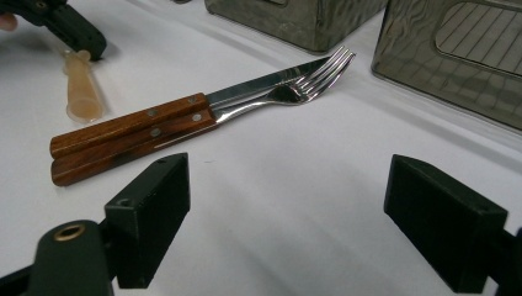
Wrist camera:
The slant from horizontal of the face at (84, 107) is 51°.
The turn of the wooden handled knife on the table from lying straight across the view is 26°.
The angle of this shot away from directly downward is 39°.
